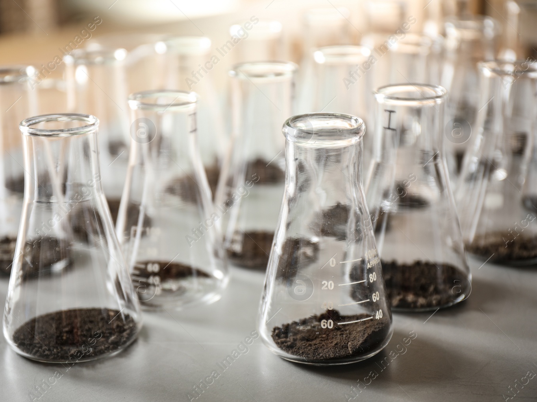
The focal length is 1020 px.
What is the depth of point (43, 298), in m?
0.488
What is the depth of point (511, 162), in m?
0.571
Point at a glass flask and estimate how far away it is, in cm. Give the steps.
Position in the image: (319, 258)
Edge pixels: (323, 113), (324, 364)
Size in pixels = sqrt((324 - 323)^2 + (364 - 113)^2) = 251 px
Actual size ≈ 11.5 cm
Depth = focal length * actual size / size in pixels = 1020 * 11.5 / 251 = 46.7 cm
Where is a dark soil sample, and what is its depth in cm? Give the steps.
Position in the image: (75, 334)
Edge pixels: (12, 340), (136, 327)
Size in pixels = sqrt((136 - 12)^2 + (340 - 327)^2) = 125 px
Actual size ≈ 5.9 cm
Depth = focal length * actual size / size in pixels = 1020 * 5.9 / 125 = 48.1 cm
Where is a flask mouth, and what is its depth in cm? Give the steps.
Position in the image: (324, 129)
Edge pixels: (283, 129), (365, 130)
Size in pixels = sqrt((365 - 283)^2 + (130 - 129)^2) = 82 px
Actual size ≈ 3.6 cm
Depth = focal length * actual size / size in pixels = 1020 * 3.6 / 82 = 44.8 cm
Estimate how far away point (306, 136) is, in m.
0.451
